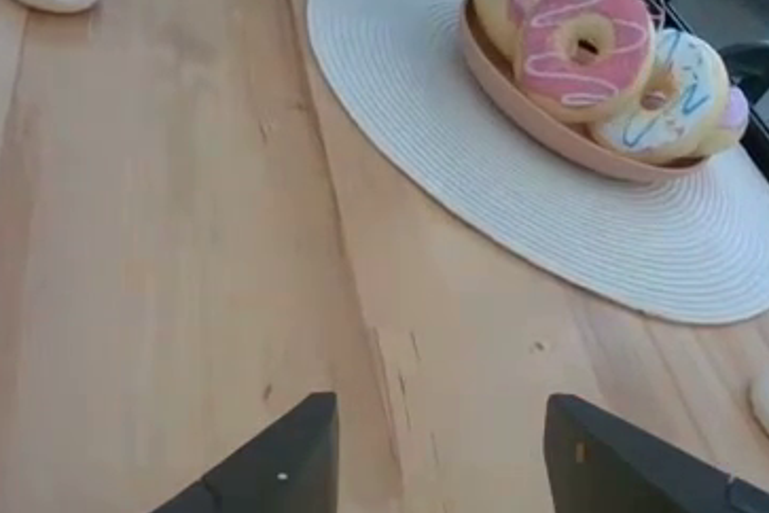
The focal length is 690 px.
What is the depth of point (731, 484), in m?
0.075
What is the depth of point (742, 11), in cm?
373.9
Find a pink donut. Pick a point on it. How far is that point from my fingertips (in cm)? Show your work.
Where the fingertips would meet: at (454, 425), depth ≈ 10.9 cm
Pink donut: at (587, 39), depth ≈ 40.6 cm
Forward = object depth − fingertip depth = 40.6 − 10.9 = 29.7 cm
Right of the fingertips ≈ 10.8 cm
Down from the fingertips ≈ -17.7 cm
Total distance = √(forward² + right² + down²) = √(29.7² + 10.8² + (-17.7)²) = 36.2 cm
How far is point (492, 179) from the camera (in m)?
0.376
